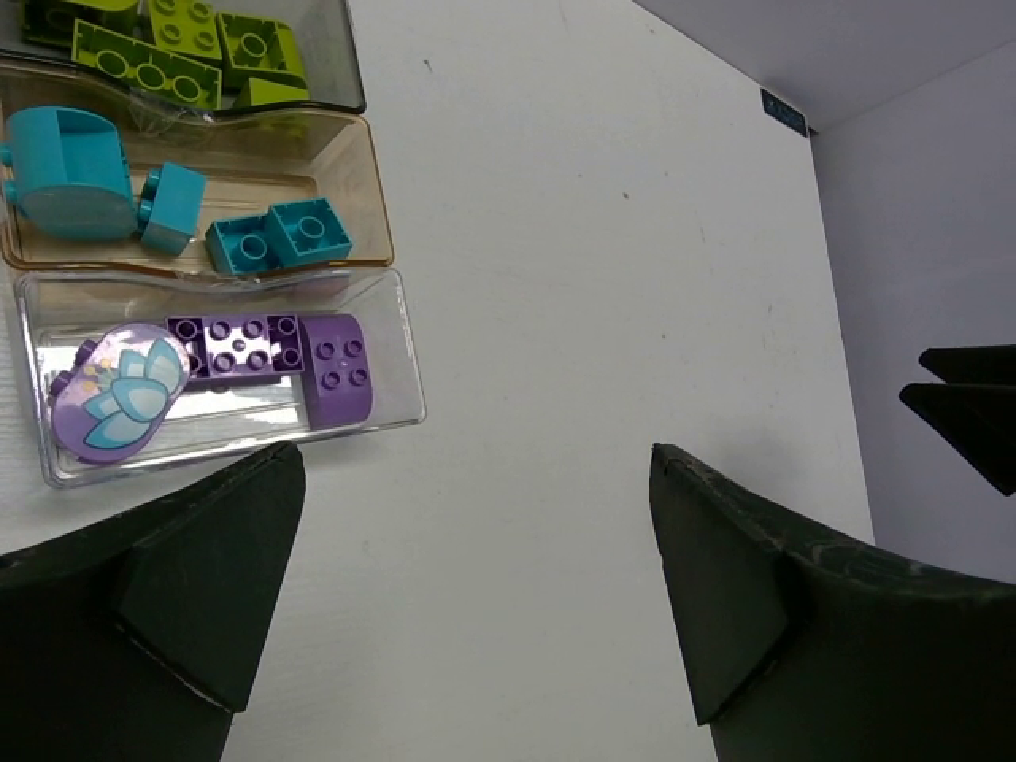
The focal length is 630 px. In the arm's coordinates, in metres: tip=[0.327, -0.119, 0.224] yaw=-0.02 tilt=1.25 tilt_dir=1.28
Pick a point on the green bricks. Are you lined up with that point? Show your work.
Green bricks: pixel (161, 65)
Spot straight below the gripper: (223, 509)
Gap right in the picture ≈ -0.063 m
Gap up in the picture ≈ 0.212 m
Picture right, in the arm's axes = (cos(yaw), sin(yaw)) = (cos(-0.02), sin(-0.02)) = (1.000, -0.020)
Picture up, in the arm's axes = (-sin(yaw), cos(yaw)) = (0.020, 1.000)
Move = gap right × picture right + gap up × picture up = -0.063 × (1.000, -0.020) + 0.212 × (0.020, 1.000) = (-0.059, 0.213) m
Target = tip + move = (0.327, -0.119) + (-0.059, 0.213) = (0.268, 0.094) m
Distance to move = √((-0.059)² + 0.213²) = 0.221 m
Lined up (within 0.02 m)? 0.221 ≥ 0.02, so no
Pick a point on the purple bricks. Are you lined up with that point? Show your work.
Purple bricks: pixel (337, 370)
Spot straight below the gripper: (223, 509)
Gap right in the picture ≈ 0.044 m
Gap up in the picture ≈ 0.075 m
Picture right, in the arm's axes = (cos(yaw), sin(yaw)) = (cos(-0.02), sin(-0.02)) = (1.000, -0.020)
Picture up, in the arm's axes = (-sin(yaw), cos(yaw)) = (0.020, 1.000)
Move = gap right × picture right + gap up × picture up = 0.044 × (1.000, -0.020) + 0.075 × (0.020, 1.000) = (0.045, 0.074) m
Target = tip + move = (0.327, -0.119) + (0.045, 0.074) = (0.372, -0.045) m
Distance to move = √(0.045² + 0.074²) = 0.087 m
Lined up (within 0.02 m)? 0.087 ≥ 0.02, so no
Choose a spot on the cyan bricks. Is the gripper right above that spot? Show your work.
Cyan bricks: pixel (304, 237)
Spot straight below the gripper: (223, 509)
Gap right in the picture ≈ 0.009 m
Gap up in the picture ≈ 0.132 m
Picture right, in the arm's axes = (cos(yaw), sin(yaw)) = (cos(-0.02), sin(-0.02)) = (1.000, -0.020)
Picture up, in the arm's axes = (-sin(yaw), cos(yaw)) = (0.020, 1.000)
Move = gap right × picture right + gap up × picture up = 0.009 × (1.000, -0.020) + 0.132 × (0.020, 1.000) = (0.012, 0.132) m
Target = tip + move = (0.327, -0.119) + (0.012, 0.132) = (0.339, 0.013) m
Distance to move = √(0.012² + 0.132²) = 0.133 m
Lined up (within 0.02 m)? 0.133 ≥ 0.02, so no
